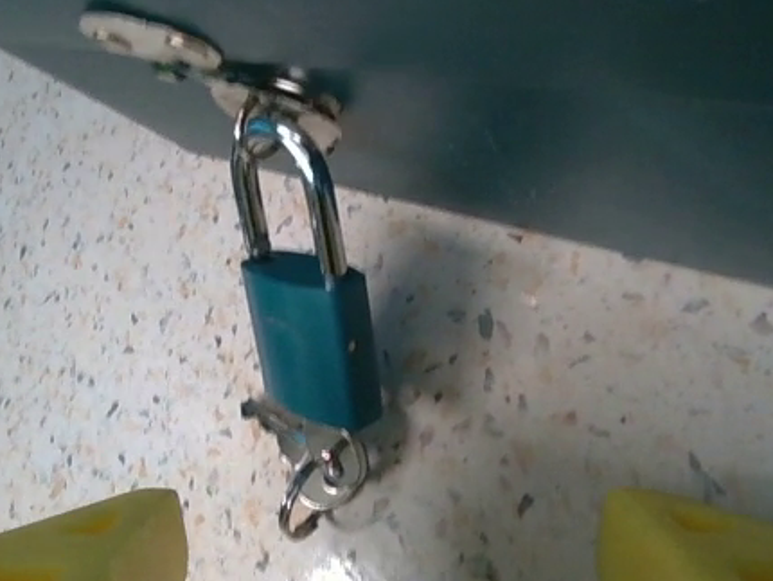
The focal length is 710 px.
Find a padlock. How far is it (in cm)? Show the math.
Pixel: (308, 299)
Opposite edges: (268, 107), (334, 427)
Apparent size = √((334 − 268)² + (427 − 107)²) = 327 px
Actual size ≈ 4.9 cm
Depth = focal length × actual size / apparent size = 710 × 4.9 / 327 = 10.6 cm
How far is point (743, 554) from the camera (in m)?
0.071
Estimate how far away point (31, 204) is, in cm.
21.7
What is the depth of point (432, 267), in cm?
12.9
